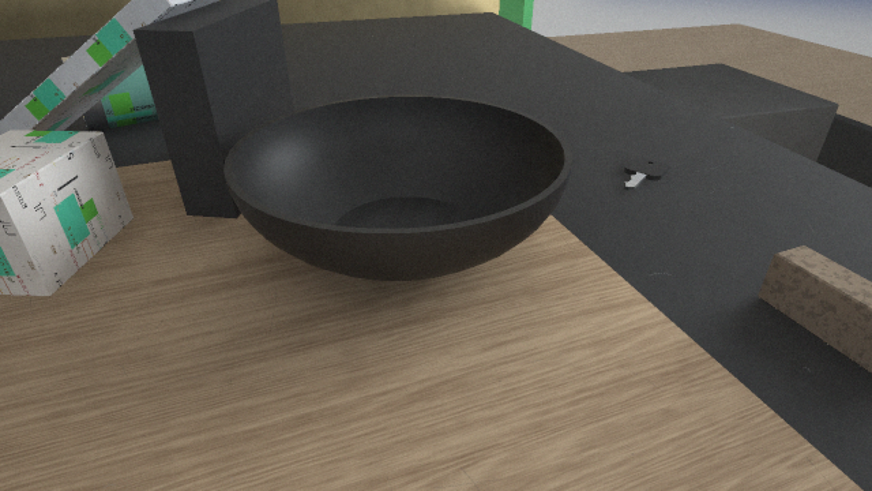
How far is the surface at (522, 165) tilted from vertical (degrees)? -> 36 deg.
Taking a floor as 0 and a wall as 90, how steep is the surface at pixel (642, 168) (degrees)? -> 1 deg.
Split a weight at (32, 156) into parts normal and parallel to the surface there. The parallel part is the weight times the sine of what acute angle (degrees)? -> 0 deg.
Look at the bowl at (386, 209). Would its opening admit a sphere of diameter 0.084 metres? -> Yes.
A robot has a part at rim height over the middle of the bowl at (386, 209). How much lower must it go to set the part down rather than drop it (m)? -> 0.050 metres.
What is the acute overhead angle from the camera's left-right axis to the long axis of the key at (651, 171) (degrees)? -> 53 deg.
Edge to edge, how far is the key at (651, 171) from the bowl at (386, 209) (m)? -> 0.079 metres.
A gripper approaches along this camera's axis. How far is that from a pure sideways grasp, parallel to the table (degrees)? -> 33 deg.
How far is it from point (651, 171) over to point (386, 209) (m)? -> 0.186 metres.
